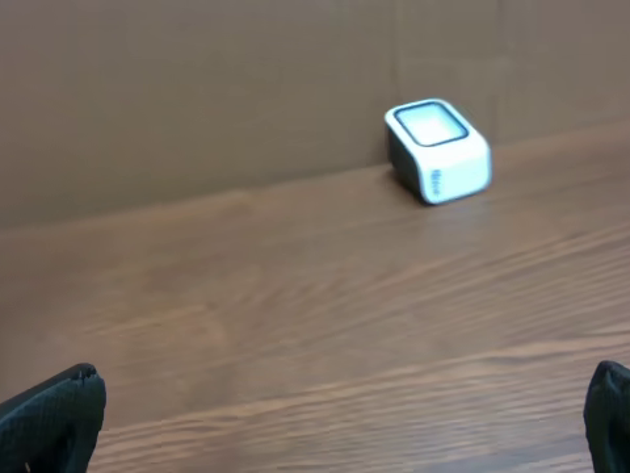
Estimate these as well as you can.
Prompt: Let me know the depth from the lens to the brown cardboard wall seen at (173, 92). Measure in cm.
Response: 57.3cm

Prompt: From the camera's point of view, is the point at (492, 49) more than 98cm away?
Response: No

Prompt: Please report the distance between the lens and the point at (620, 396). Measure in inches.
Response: 2.7in

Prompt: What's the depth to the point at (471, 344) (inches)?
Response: 12.2in

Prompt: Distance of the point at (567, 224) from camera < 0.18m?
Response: No

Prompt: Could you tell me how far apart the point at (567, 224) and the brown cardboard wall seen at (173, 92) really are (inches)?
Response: 19.8in

